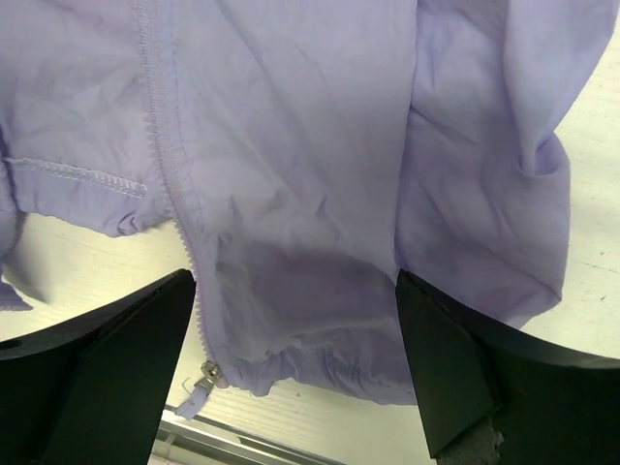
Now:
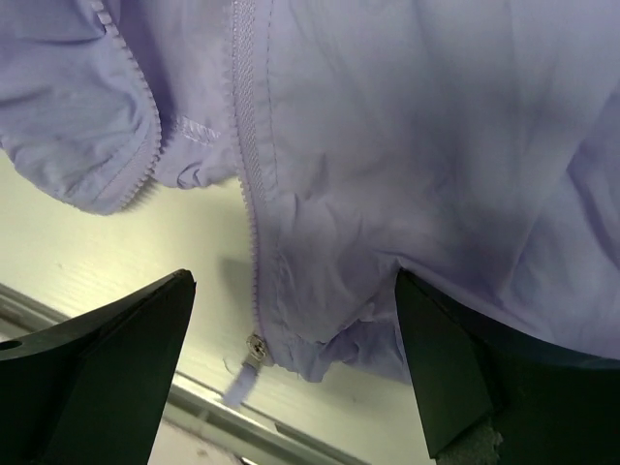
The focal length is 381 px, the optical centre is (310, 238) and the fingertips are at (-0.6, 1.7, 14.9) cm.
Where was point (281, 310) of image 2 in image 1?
[224, 337]
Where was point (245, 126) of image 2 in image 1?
[172, 183]
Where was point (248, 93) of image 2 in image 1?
[170, 158]
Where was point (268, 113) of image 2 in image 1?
[188, 172]
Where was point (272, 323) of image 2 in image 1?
[220, 348]
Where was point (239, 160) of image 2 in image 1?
[171, 207]
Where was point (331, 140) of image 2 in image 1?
[237, 188]
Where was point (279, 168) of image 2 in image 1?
[203, 214]
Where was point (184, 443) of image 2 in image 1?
out of view
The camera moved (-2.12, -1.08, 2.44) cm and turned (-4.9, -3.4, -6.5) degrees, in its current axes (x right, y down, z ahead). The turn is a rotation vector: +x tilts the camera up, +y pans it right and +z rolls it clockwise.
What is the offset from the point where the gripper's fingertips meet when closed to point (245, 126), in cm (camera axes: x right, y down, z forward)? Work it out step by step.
Match in image 1: (172, 183)
Lens distortion: small
Corrected for the turn = (172, 183) rotated by (4.9, 3.4, 6.5) degrees = (204, 137)
Parallax in x = 204 − 245 = -41 px
Pixels from centre = 204 − 310 = -106 px
Depth = (focal length × move right − pixels from centre × move ahead) / parallax = (381 × (-2.12) − (-106) × 2.44) / (-41) = (-807.72 − (-258.64)) / (-41) = -549.08 / (-41) = 13.4 cm
Right of the camera = (x − centre x) × depth / focal length = (245 − 310) × 13.4 / 381 = -2.3 cm
Down from the camera = (y − centre y) × depth / focal length = (126 − 238) × 13.4 / 381 = -3.9 cm
Offset = (right, down, depth) − fingertips = (-2.3, -3.9, 13.4) − (-0.6, 1.7, 14.9) = (-1.7, -5.6, -1.5) cm
Between the fingers? no
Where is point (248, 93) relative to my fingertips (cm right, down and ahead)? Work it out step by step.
Match in image 1: (170, 158)
Lens distortion: small
Corrected for the turn = (170, 158) rotated by (4.9, 3.4, 6.5) degrees = (204, 111)
Parallax in x = 204 − 248 = -44 px
Pixels from centre = 204 − 310 = -106 px
Depth = (focal length × move right − pixels from centre × move ahead) / parallax = (381 × (-2.12) − (-106) × 2.44) / (-44) = (-807.72 − (-258.64)) / (-44) = -549.08 / (-44) = 12.5 cm
Right of the camera = (x − centre x) × depth / focal length = (248 − 310) × 12.5 / 381 = -2.0 cm
Down from the camera = (y − centre y) × depth / focal length = (93 − 238) × 12.5 / 381 = -4.8 cm
Offset = (right, down, depth) − fingertips = (-2.0, -4.8, 12.5) − (-0.6, 1.7, 14.9) = (-1.4, -6.5, -2.4) cm
Between the fingers? no
